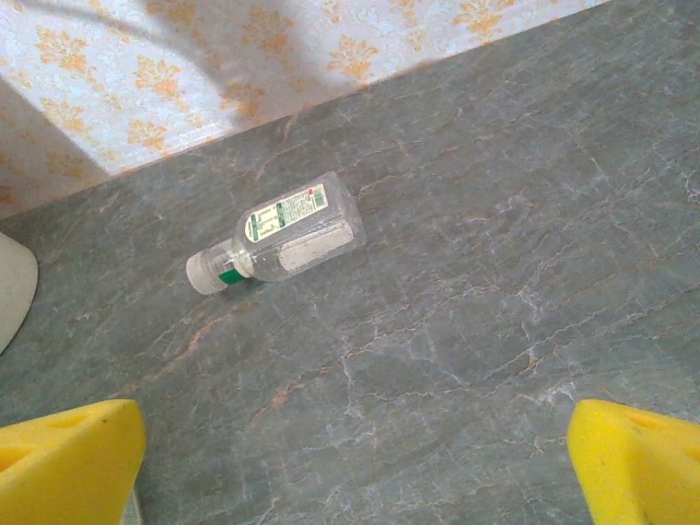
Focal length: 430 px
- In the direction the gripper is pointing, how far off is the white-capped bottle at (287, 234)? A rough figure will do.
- 0.26 m
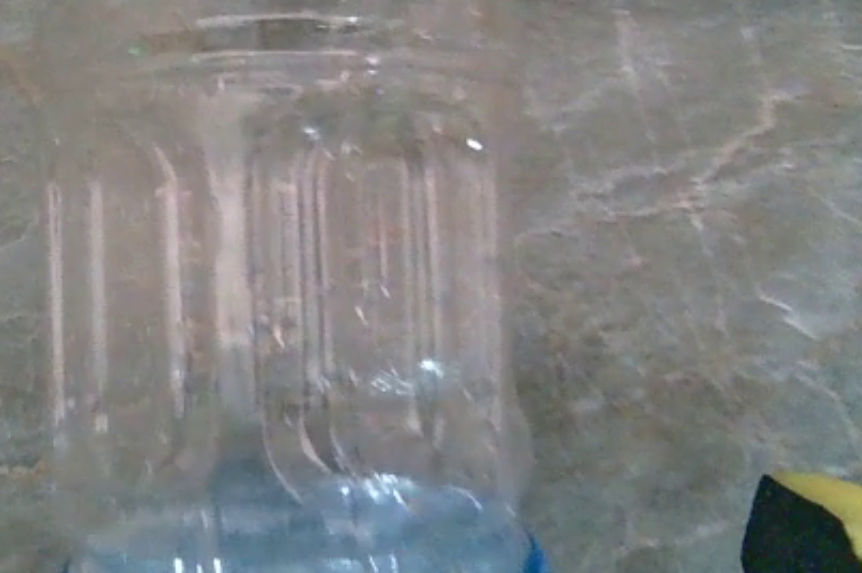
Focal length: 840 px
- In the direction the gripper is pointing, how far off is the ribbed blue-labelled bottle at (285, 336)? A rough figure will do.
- 0.05 m
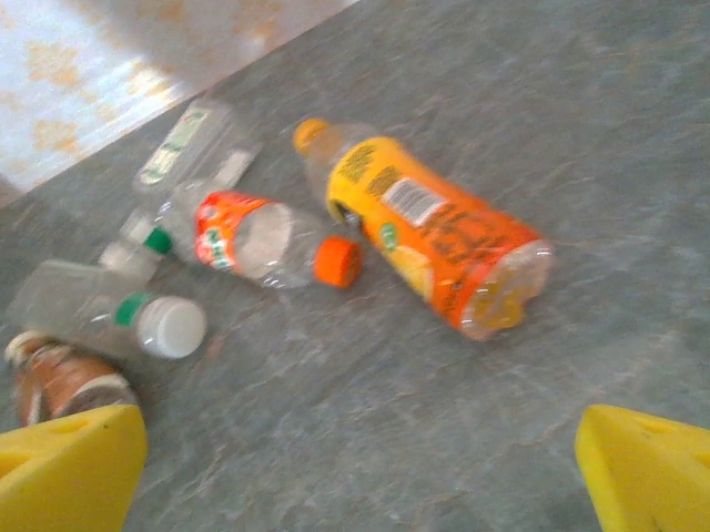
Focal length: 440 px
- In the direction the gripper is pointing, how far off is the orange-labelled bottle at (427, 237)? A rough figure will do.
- 0.13 m
